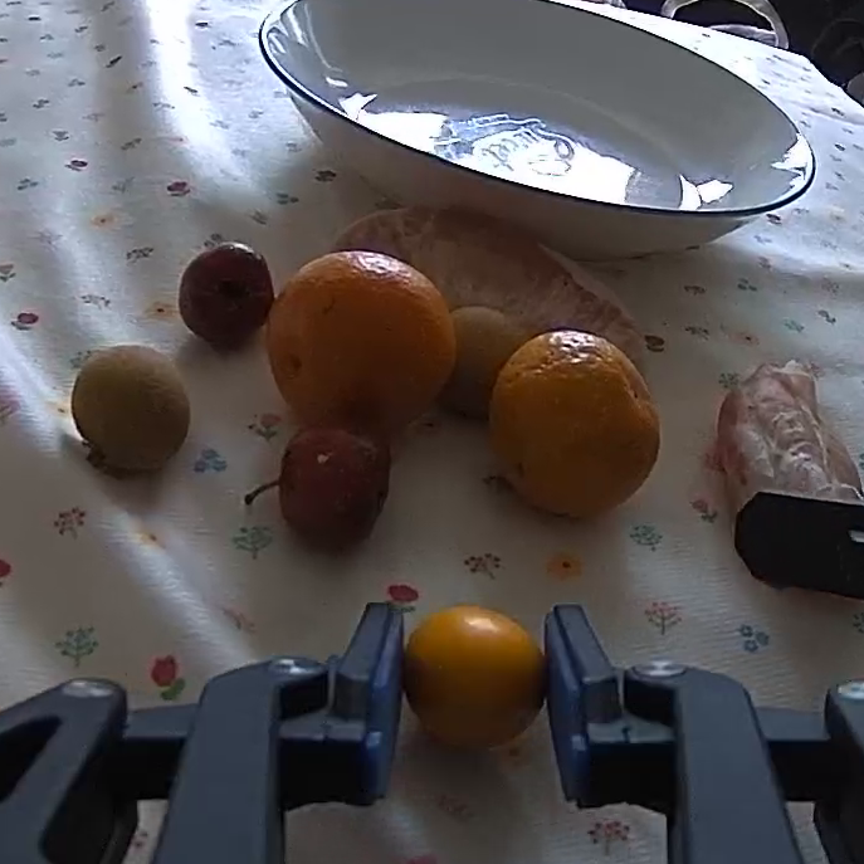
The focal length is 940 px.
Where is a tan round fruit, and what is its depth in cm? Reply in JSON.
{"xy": [128, 403], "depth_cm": 18.6}
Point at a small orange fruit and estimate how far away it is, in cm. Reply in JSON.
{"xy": [360, 335], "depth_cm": 19.7}
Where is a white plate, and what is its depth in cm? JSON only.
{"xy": [562, 120], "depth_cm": 38.1}
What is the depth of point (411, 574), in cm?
19.2
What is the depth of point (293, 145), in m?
0.33
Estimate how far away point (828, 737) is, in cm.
9.0
